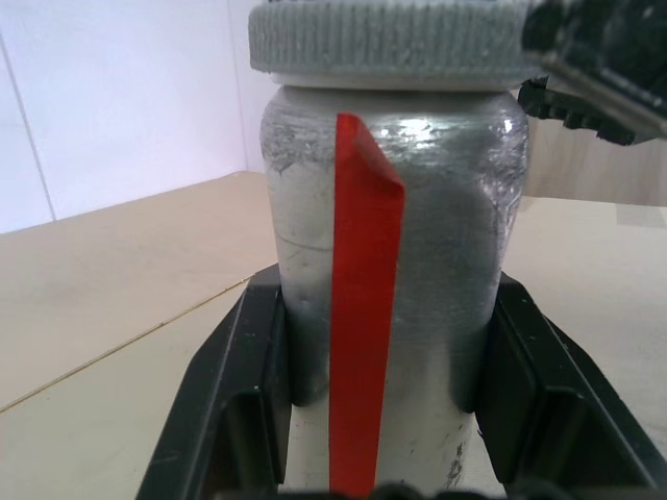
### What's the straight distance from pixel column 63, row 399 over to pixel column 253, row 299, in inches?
8.6in

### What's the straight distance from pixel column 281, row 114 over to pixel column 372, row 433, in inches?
2.2in

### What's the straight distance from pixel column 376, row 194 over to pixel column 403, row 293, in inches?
0.6in

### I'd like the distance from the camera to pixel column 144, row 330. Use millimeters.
294mm

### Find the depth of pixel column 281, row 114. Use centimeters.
6.3cm

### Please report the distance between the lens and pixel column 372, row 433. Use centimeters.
7.1cm

